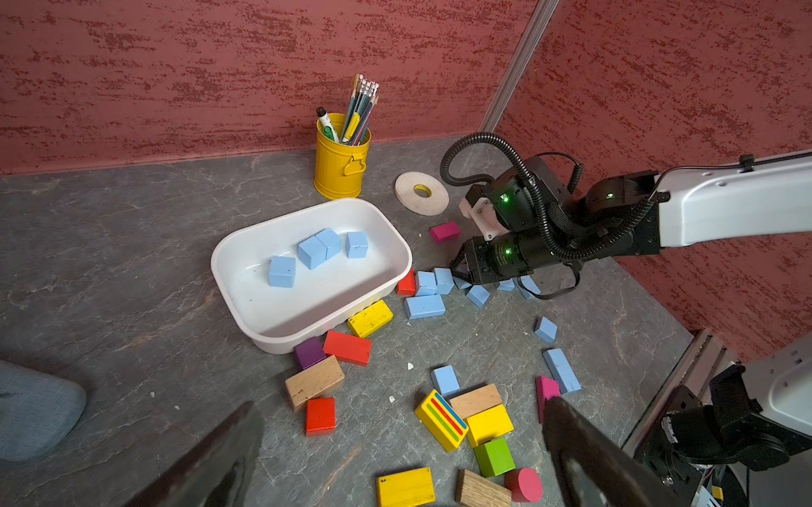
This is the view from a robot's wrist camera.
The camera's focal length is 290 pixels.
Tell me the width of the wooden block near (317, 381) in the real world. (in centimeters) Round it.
The wooden block near (317, 381): about 3 centimeters.
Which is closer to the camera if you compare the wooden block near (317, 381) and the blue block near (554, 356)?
The wooden block is in front.
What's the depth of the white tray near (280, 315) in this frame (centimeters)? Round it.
Its depth is about 38 centimeters.
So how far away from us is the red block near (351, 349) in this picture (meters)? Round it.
Roughly 0.37 meters.
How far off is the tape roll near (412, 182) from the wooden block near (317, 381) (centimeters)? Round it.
Roughly 44 centimeters.
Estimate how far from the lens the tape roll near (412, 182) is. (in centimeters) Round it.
It's roughly 63 centimeters from the lens.
